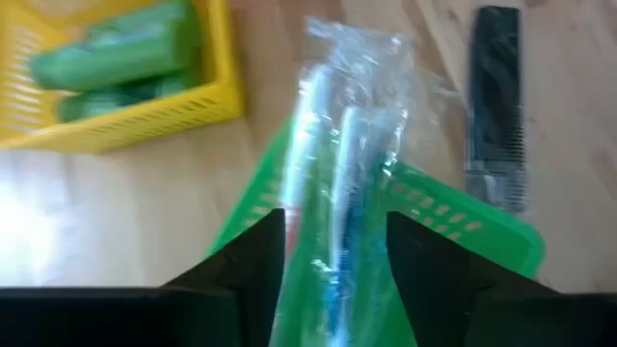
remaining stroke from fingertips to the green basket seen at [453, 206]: 0.6 inches
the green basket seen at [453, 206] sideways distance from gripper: Right: 1.8 inches
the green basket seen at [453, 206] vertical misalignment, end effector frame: Up: 0.1 inches
